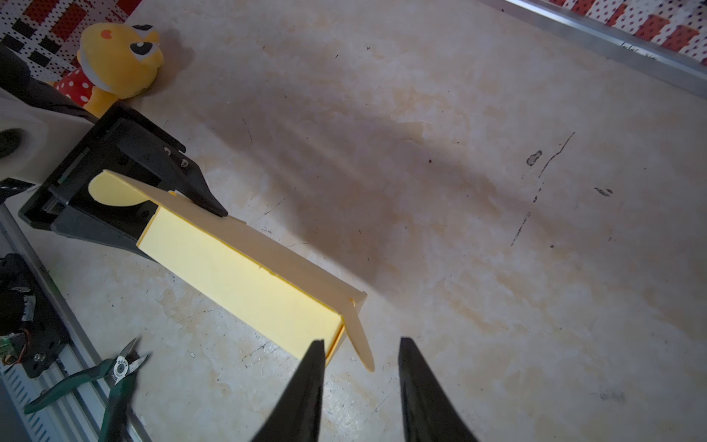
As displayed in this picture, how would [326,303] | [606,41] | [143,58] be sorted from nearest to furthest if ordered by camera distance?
[326,303], [606,41], [143,58]

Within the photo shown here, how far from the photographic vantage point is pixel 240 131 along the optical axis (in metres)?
0.380

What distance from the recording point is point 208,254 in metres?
0.156

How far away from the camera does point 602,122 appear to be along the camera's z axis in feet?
0.927

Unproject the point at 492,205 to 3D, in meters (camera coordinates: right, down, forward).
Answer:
(0.156, -0.011, 0.289)

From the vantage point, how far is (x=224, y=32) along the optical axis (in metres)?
0.425

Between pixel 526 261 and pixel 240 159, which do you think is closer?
pixel 526 261

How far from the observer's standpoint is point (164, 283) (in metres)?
0.356

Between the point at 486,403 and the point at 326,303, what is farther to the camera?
the point at 486,403

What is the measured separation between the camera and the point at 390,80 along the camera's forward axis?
1.134ft

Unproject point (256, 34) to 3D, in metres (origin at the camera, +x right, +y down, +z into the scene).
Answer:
(-0.170, -0.280, 0.410)

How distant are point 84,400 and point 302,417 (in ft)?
1.656

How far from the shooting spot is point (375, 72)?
35.3 centimetres

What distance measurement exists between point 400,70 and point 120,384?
0.540m

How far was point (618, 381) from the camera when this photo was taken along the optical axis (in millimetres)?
238

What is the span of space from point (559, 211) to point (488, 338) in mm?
152

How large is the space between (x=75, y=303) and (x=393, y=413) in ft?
1.616
